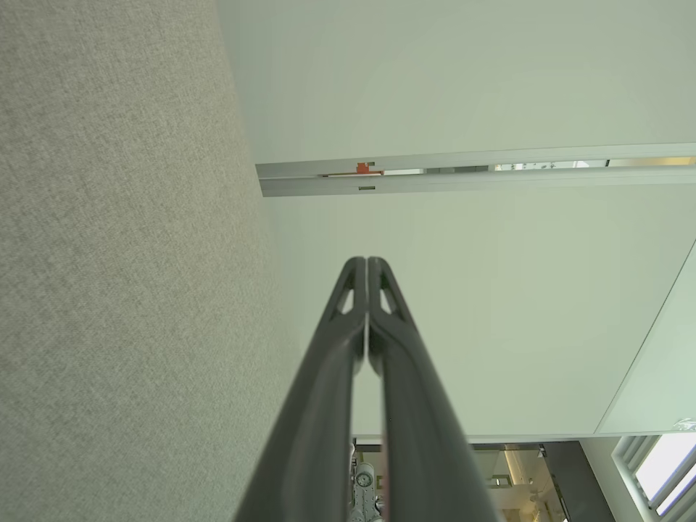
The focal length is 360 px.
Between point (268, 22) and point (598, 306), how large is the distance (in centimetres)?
99.8

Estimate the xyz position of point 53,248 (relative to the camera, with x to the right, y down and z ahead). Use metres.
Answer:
(-0.134, -0.006, 0.157)

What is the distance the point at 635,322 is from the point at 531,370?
0.300 metres

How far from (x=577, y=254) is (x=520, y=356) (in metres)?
0.353

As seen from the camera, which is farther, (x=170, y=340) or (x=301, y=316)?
(x=301, y=316)

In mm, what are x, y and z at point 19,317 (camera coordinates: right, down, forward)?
(-136, 24, 143)

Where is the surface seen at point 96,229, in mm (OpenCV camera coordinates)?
(-130, -16, 181)

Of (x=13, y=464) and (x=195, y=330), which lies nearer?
(x=13, y=464)

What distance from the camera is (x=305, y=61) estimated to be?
62.2 centimetres

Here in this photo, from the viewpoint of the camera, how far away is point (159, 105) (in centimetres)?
23.1

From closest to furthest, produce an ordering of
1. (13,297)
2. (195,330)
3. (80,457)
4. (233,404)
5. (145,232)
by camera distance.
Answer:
1. (13,297)
2. (80,457)
3. (145,232)
4. (195,330)
5. (233,404)

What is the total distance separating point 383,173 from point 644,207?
57.7 cm

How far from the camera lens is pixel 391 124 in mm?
675

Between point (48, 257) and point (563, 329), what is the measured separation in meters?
1.087

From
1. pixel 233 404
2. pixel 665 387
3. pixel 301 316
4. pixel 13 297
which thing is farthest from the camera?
pixel 665 387

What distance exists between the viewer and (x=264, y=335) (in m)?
0.417

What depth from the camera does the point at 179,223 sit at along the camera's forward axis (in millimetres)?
251

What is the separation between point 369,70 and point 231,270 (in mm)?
480

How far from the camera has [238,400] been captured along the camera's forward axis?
13.34 inches

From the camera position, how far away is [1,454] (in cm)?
13.7

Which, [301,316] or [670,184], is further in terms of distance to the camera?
[301,316]

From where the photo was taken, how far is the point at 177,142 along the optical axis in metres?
0.250

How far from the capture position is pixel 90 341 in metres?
0.178
